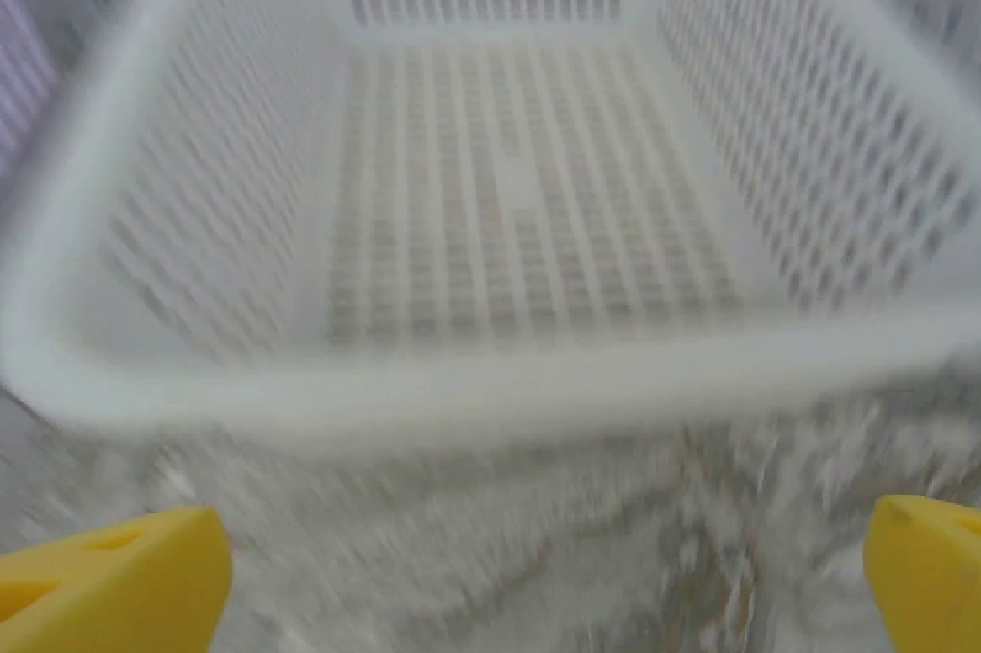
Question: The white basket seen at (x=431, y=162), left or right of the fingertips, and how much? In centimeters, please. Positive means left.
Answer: 5.4

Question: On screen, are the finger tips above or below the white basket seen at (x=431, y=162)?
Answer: below

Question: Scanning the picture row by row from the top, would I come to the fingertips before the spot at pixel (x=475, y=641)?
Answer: yes

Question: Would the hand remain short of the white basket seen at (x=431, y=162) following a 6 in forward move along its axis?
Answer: yes

